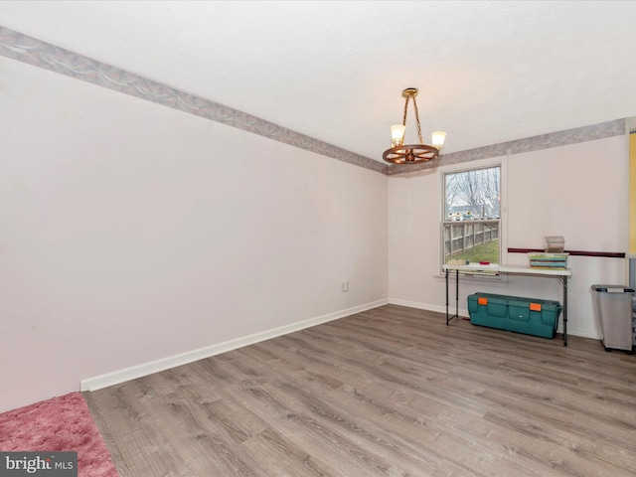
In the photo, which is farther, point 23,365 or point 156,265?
point 156,265

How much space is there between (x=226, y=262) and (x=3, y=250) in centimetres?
169

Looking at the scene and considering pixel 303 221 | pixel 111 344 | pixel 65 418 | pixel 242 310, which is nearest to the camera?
pixel 65 418

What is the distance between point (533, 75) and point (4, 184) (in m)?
4.19

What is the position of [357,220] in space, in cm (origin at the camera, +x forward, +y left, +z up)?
(501, -64, 30)

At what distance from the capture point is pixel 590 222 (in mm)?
3758

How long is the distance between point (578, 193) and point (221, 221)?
14.3ft

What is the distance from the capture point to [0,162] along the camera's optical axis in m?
2.10

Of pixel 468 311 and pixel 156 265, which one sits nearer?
pixel 156 265

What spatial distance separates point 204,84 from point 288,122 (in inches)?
43.8

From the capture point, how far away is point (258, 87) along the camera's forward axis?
9.52 ft

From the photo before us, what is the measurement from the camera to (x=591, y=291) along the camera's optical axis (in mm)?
3732

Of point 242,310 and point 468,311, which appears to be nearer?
point 242,310

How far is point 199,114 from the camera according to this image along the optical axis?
311cm

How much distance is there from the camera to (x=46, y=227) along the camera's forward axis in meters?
2.28

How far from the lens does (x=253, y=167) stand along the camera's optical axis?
357 cm

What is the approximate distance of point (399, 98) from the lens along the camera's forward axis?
3076 millimetres

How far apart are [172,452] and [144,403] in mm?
673

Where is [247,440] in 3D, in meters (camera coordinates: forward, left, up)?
(1.86, 0.43, -1.23)

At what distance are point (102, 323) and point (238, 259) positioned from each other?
134 centimetres

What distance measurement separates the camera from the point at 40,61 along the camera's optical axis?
227 centimetres

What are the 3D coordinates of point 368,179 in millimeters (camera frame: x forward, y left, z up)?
(5211, -855, 1008)

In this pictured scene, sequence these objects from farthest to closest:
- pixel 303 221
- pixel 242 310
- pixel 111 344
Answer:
pixel 303 221, pixel 242 310, pixel 111 344
